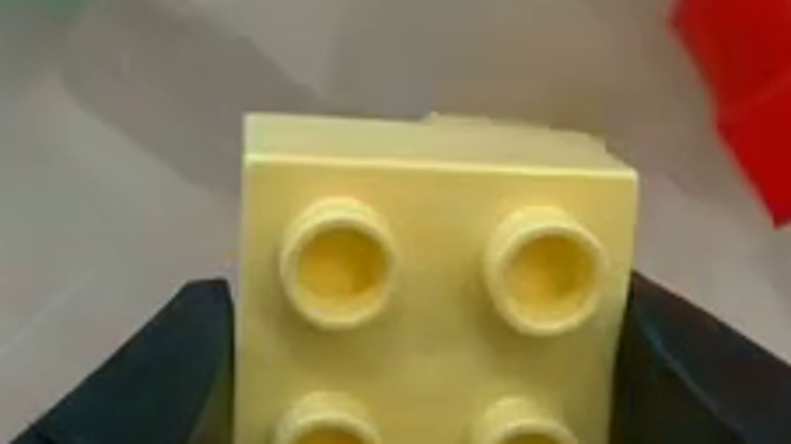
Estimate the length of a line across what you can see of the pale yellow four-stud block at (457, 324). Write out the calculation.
Physical span ≈ 3.1 cm
Edges: (239, 315), (616, 332)
Span in pixels = √((616 − 239)² + (332 − 315)²) = 377 px
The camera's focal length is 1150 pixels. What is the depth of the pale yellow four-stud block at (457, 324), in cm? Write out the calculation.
Distance = focal length × physical span ÷ span in pixels = 1150 × 3.1 ÷ 377 = 9.5 cm
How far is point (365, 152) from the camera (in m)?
0.09
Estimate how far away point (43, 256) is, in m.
0.24
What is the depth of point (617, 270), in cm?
9.2
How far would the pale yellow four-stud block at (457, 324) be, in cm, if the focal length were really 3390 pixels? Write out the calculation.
Distance = focal length × physical span ÷ span in pixels = 3390 × 3.1 ÷ 377 = 27.9 cm
